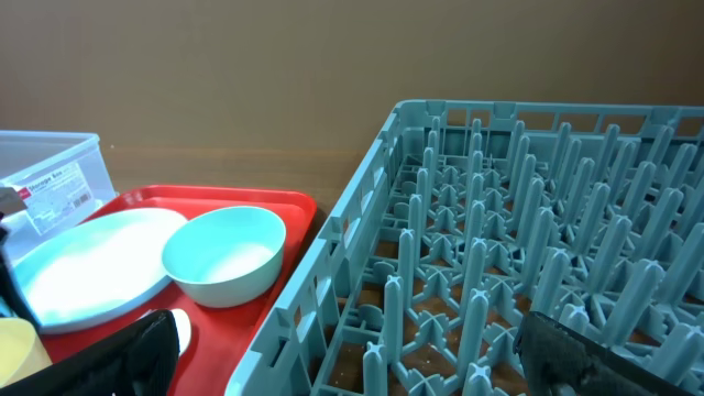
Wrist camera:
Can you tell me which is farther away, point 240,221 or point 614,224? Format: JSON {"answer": "point 240,221"}
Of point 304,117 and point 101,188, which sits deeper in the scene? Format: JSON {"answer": "point 304,117"}
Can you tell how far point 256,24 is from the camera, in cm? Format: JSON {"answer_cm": 56.3}
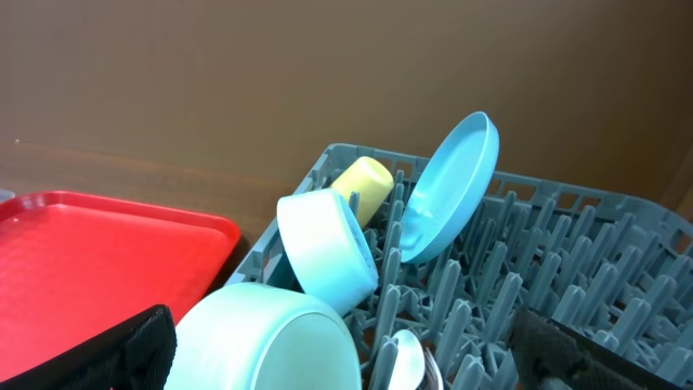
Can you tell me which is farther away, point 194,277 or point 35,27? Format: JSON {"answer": "point 35,27"}
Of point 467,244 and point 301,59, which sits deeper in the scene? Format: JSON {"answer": "point 301,59"}
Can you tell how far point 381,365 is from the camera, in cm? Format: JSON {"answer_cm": 22.5}
